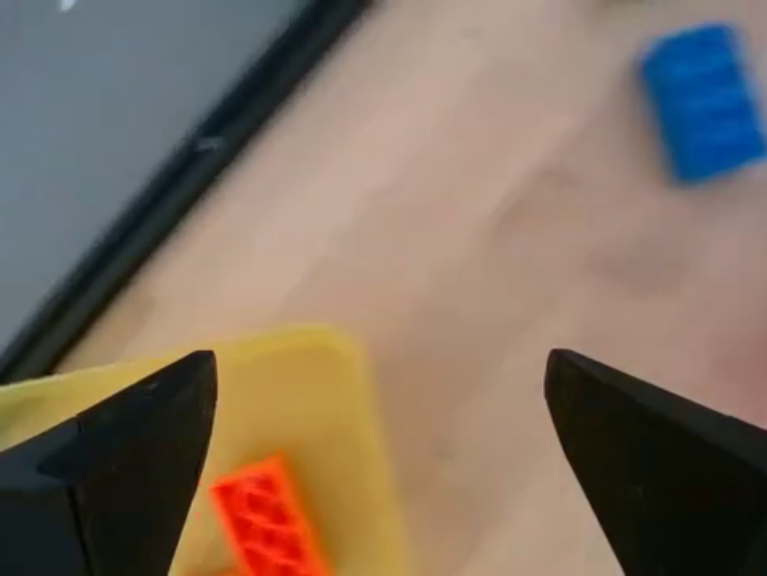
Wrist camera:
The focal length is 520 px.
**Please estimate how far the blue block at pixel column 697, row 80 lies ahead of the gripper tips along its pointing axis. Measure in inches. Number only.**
5.3

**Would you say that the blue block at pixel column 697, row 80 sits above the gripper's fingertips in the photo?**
yes

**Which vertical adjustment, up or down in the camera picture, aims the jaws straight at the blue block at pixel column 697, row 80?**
up

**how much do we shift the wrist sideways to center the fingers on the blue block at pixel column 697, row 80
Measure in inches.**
right: 5.6

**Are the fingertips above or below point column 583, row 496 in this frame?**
above

